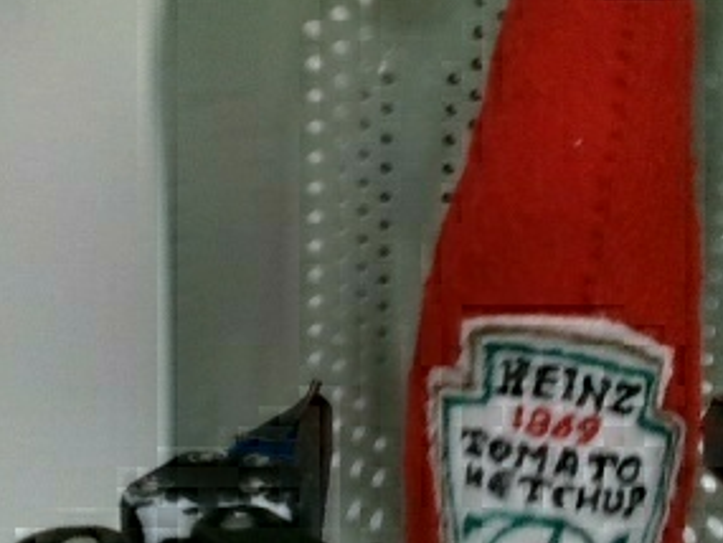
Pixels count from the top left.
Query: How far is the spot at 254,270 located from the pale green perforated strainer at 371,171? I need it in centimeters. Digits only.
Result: 3.9
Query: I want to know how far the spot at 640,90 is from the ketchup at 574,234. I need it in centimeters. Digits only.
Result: 3.4
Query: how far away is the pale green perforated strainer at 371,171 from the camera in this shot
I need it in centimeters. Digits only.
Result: 19.7
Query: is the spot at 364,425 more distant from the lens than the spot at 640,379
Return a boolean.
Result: true
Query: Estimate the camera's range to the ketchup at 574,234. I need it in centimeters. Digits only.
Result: 16.5
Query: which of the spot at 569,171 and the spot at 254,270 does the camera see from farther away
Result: spot at 254,270
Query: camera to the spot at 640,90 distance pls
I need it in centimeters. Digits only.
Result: 16.8
